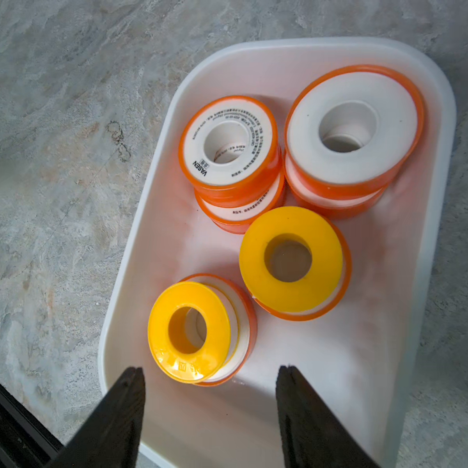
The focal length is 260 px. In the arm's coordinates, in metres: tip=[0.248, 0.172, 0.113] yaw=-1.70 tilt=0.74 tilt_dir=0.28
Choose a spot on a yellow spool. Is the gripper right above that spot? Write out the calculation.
Yellow spool: pixel (297, 298)
Going straight down, the gripper lands at: (250, 341)
Offset right in the picture ≈ 0.031 m
Offset up in the picture ≈ 0.027 m
Picture right, in the arm's axes = (cos(yaw), sin(yaw)) = (cos(-1.70), sin(-1.70)) = (-0.129, -0.992)
Picture up, in the arm's axes = (-sin(yaw), cos(yaw)) = (0.992, -0.129)
Move = offset right * picture right + offset up * picture up = 0.031 * (-0.129, -0.992) + 0.027 * (0.992, -0.129) = (0.023, -0.034) m
New position = tip + move = (0.248, 0.172) + (0.023, -0.034) = (0.271, 0.138) m
Length of the move = sqrt(0.023^2 + (-0.034)^2) = 0.041 m
Lined up (within 0.02 m)? 0.041 >= 0.02, so no
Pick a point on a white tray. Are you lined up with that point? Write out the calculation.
White tray: pixel (351, 350)
Going straight down, the gripper lands at: (250, 341)
Offset right in the picture ≈ 0.062 m
Offset up in the picture ≈ -0.004 m
Picture right, in the arm's axes = (cos(yaw), sin(yaw)) = (cos(-1.70), sin(-1.70)) = (-0.129, -0.992)
Picture up, in the arm's axes = (-sin(yaw), cos(yaw)) = (0.992, -0.129)
Move = offset right * picture right + offset up * picture up = 0.062 * (-0.129, -0.992) + (-0.004) * (0.992, -0.129) = (-0.012, -0.061) m
New position = tip + move = (0.248, 0.172) + (-0.012, -0.061) = (0.236, 0.111) m
Length of the move = sqrt((-0.012)^2 + (-0.061)^2) = 0.062 m
Lined up (within 0.02 m)? 0.062 >= 0.02, so no
